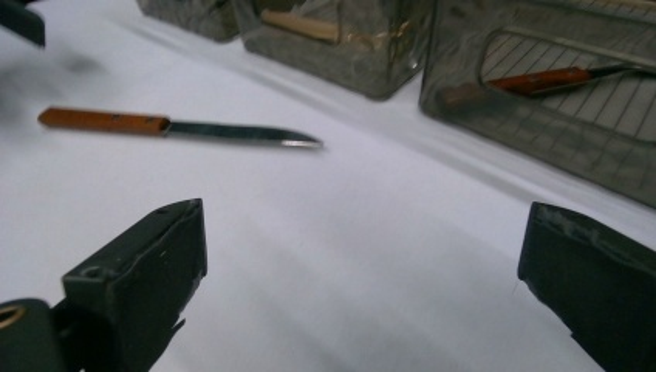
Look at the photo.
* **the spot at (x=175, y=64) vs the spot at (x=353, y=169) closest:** The spot at (x=353, y=169)
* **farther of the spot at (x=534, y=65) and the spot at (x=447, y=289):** The spot at (x=534, y=65)
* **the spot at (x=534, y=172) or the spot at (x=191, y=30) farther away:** The spot at (x=191, y=30)
